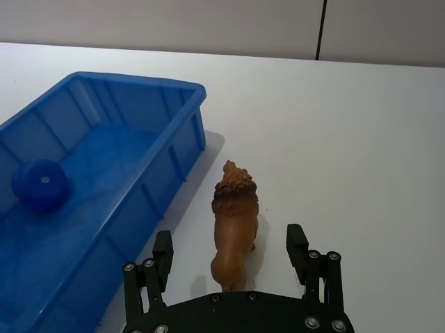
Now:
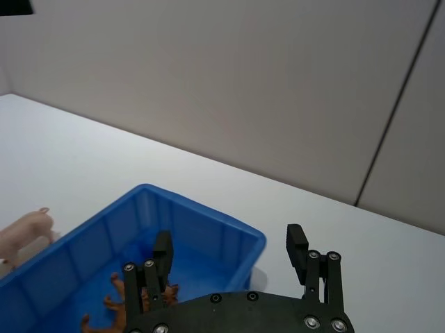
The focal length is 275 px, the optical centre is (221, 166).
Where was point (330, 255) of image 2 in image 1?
on the gripper
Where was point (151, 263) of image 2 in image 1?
on the gripper
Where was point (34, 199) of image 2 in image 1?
out of view
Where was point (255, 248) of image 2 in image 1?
[192, 98]
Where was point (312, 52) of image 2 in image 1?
out of view
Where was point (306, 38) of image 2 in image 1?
out of view
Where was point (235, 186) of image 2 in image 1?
[187, 69]
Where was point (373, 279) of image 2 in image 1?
[331, 118]
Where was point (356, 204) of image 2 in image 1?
[317, 59]
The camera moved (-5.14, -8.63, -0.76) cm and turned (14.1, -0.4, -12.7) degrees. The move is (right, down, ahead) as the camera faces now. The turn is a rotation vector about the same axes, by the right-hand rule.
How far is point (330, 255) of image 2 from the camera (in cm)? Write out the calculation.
In image 1: it moves with the camera, so can't triangulate
Estimated depth ≈ 14.8 cm
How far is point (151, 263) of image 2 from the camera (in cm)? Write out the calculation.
In image 1: it moves with the camera, so can't triangulate
Estimated depth ≈ 14.8 cm
